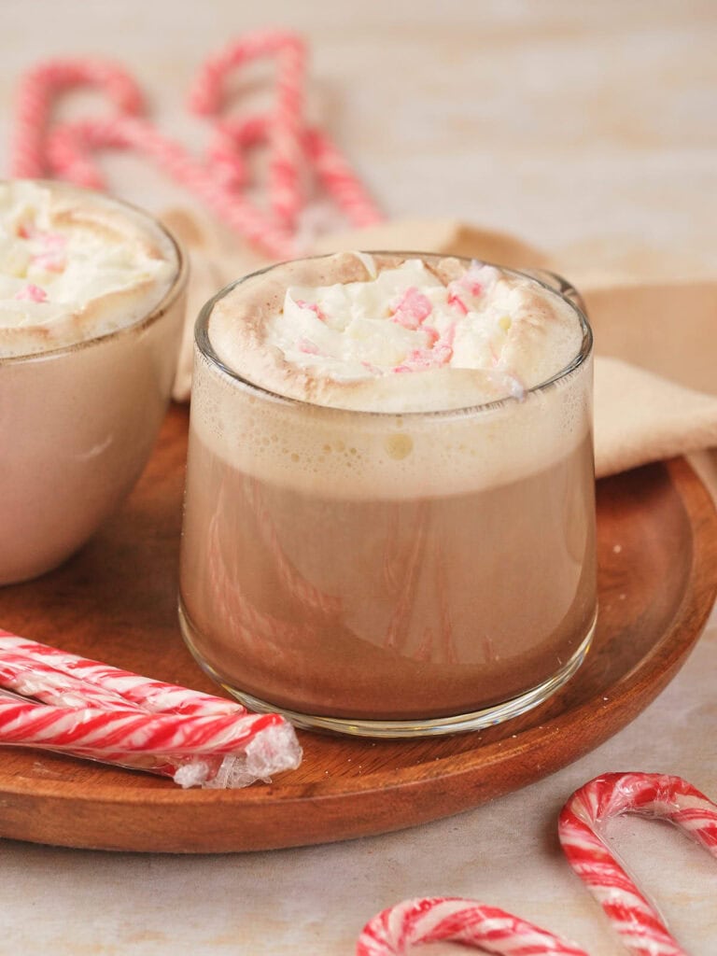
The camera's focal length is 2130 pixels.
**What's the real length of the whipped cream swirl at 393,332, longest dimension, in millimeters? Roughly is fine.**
76 millimeters

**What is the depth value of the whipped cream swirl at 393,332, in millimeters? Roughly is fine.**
440 millimeters

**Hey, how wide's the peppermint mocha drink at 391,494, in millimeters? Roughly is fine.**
81 millimeters

